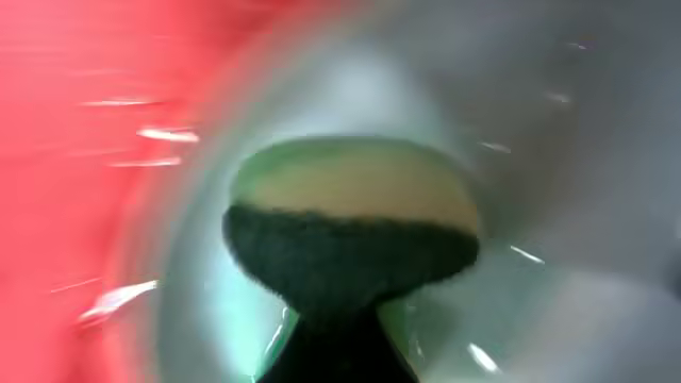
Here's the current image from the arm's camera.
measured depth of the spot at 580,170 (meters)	0.10
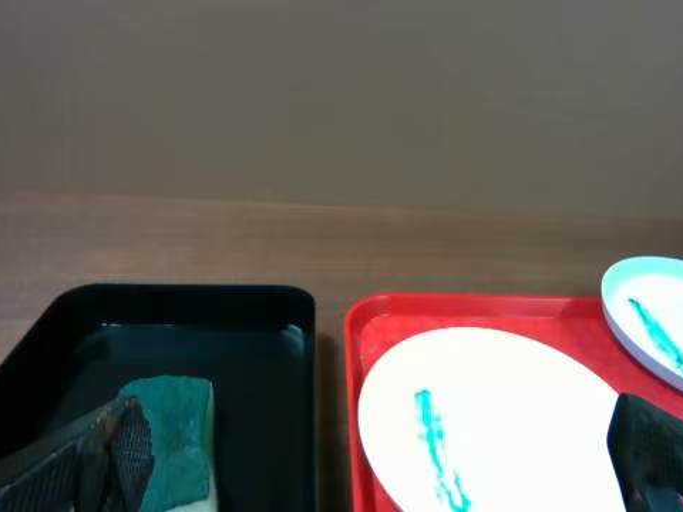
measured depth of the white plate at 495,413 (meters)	0.31
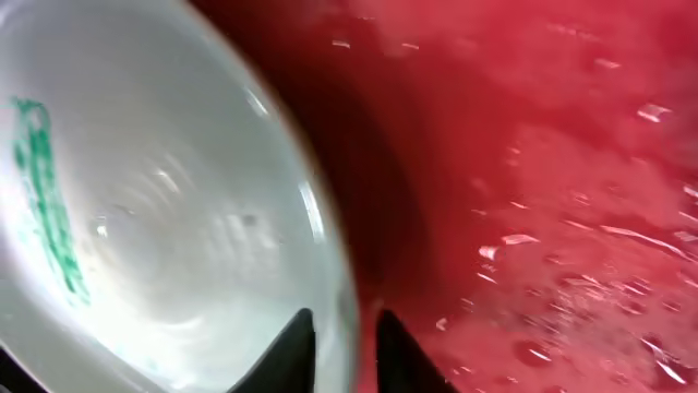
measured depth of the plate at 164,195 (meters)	0.11
